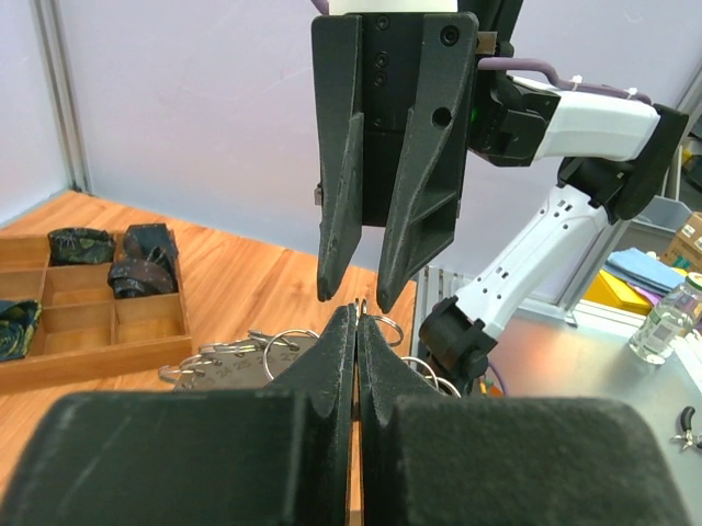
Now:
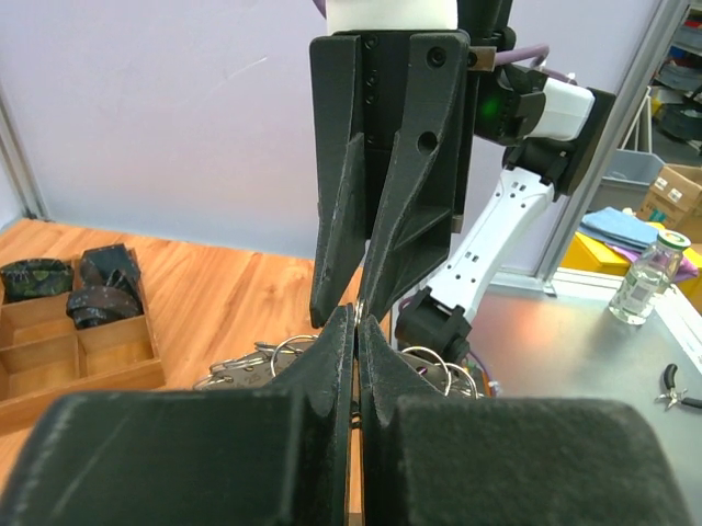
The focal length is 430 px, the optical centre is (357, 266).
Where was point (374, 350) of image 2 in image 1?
on the gripper
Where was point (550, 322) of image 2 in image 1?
[569, 351]
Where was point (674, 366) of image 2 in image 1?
[691, 409]
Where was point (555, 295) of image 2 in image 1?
[576, 325]
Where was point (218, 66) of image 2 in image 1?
[277, 66]
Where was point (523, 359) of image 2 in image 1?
[540, 383]
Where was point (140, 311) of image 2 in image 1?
[175, 289]
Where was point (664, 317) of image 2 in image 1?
[684, 360]
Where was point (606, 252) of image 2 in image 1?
[627, 292]
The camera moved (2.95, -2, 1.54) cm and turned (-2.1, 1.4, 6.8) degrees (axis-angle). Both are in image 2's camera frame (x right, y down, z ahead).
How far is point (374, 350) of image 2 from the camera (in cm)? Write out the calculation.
Same point in image 1: it moves with the camera, so can't triangulate
Depth by eye ≈ 10.4 cm
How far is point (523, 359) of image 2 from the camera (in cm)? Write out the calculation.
Same point in image 1: (540, 383)
Lens distortion: small
With the camera's turn undone = (540, 383) rotated by (2.1, -1.4, -6.8) degrees = (538, 344)
Disparity in x = 538 - 523 = 15 px
Pixels from centre = 538 - 357 = 181 px
Depth = (focal length * move right - pixels from centre * move ahead) / disparity = (430 * 2.95 - 181 * 1.54) / 15 = (1268.5 - 278.74) / 15 = 989.76 / 15 = 66.0 cm
